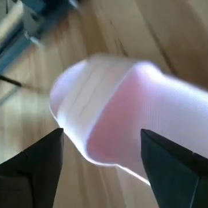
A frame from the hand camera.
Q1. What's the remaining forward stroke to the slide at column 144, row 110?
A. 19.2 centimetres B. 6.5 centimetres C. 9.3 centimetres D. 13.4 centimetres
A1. B. 6.5 centimetres

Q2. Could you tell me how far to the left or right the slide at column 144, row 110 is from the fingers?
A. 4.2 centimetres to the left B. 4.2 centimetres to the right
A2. B. 4.2 centimetres to the right

